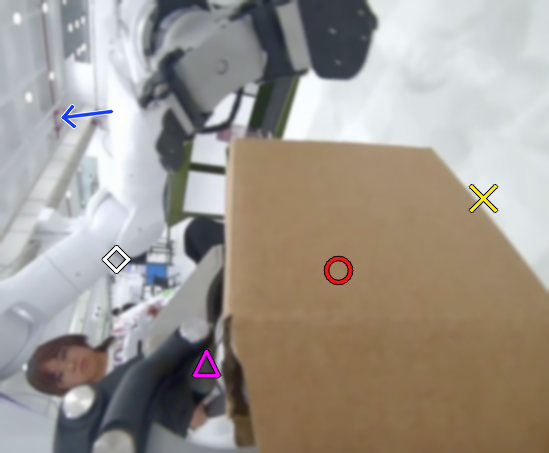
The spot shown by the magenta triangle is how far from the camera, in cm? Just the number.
7.8
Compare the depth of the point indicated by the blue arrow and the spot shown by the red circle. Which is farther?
point indicated by the blue arrow
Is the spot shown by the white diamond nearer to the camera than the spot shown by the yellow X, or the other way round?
spot shown by the yellow X
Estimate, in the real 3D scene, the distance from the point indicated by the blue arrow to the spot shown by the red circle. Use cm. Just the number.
815.2
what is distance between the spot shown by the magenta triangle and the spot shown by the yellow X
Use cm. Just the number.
24.4
